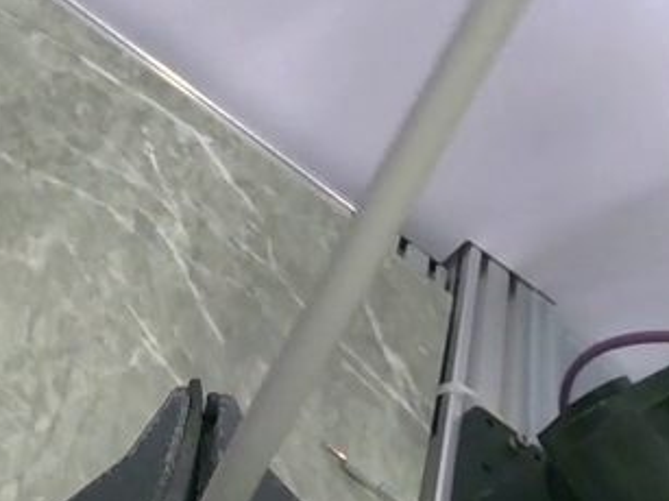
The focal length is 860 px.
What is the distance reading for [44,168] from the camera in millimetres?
463

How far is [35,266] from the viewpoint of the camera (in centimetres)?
41.1

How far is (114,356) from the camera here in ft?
1.32

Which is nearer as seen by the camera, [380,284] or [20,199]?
[20,199]

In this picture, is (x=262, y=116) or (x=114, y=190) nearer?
(x=114, y=190)

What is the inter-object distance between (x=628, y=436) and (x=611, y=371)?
33.8 cm

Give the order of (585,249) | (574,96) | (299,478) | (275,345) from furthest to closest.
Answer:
1. (585,249)
2. (574,96)
3. (275,345)
4. (299,478)

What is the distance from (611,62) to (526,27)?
2.49 inches

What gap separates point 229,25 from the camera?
0.65m

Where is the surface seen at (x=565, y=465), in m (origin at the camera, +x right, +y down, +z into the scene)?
(0.107, 0.101, 0.406)

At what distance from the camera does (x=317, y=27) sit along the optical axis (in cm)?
64.1

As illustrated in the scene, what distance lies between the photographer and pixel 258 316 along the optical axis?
0.49 metres

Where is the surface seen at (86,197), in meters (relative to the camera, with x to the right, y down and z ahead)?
(-0.139, -0.030, 0.467)

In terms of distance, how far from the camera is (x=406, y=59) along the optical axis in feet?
2.11

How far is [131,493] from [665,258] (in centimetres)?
66.0

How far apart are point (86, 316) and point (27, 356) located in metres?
0.04

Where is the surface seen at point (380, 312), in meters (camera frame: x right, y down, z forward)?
(0.029, 0.042, 0.571)

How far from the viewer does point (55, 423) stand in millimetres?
358

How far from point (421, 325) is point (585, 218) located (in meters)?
0.18

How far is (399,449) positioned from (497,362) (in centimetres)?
15.3

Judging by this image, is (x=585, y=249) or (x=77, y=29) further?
(x=585, y=249)

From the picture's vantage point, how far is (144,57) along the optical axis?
23.81 inches

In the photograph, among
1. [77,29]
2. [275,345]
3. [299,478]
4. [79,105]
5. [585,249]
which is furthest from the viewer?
[585,249]
